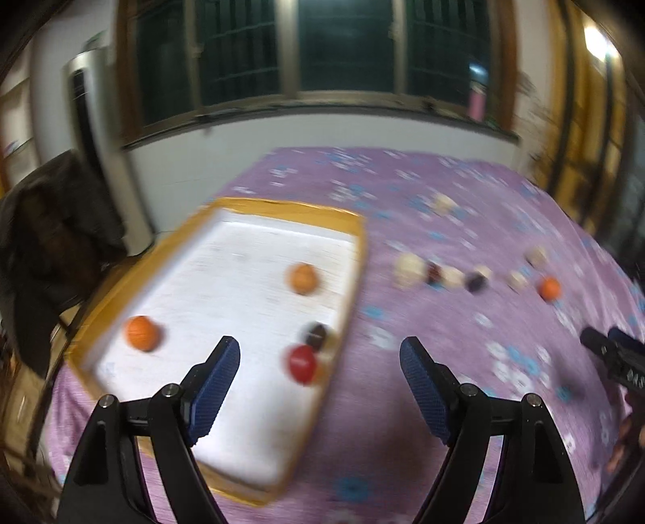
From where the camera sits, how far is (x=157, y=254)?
0.800 feet

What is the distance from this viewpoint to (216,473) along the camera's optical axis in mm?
120

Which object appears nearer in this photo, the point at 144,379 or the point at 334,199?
the point at 144,379

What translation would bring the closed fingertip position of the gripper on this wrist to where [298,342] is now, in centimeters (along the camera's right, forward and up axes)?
(-1.8, 7.8, -2.6)

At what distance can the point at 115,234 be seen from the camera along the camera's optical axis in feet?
2.331

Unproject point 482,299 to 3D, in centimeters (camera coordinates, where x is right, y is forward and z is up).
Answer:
(18.3, 23.6, -3.0)

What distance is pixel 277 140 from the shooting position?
1241 millimetres

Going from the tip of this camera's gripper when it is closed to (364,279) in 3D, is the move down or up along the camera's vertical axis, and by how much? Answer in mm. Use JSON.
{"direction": "up", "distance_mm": 27}

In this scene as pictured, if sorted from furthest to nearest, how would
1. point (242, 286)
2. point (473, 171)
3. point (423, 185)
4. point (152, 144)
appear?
point (152, 144) → point (473, 171) → point (423, 185) → point (242, 286)

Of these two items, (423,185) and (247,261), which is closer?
(247,261)

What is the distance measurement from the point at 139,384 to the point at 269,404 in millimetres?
124

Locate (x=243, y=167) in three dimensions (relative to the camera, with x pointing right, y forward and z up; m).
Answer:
(-0.464, 1.369, 0.639)

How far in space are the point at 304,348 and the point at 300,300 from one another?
0.243ft

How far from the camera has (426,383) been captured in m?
0.081

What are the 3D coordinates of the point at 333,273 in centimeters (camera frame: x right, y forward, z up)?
(1.5, 27.3, -0.1)

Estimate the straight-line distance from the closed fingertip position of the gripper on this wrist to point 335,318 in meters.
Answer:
0.100

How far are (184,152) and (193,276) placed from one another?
150.4 centimetres

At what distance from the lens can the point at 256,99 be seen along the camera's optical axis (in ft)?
3.914

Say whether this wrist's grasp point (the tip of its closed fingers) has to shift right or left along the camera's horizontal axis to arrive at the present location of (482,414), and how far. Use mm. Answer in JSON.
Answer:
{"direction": "right", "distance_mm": 51}

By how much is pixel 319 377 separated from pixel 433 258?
0.684ft

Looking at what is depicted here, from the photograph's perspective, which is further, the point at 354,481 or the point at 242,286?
the point at 242,286

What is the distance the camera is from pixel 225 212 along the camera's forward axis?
34.5 cm

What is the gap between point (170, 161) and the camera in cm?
135.3

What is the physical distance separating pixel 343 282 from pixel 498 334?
0.578ft

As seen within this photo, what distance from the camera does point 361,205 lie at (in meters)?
0.399

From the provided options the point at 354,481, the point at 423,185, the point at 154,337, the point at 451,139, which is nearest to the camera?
the point at 354,481

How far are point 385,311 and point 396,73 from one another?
1384mm
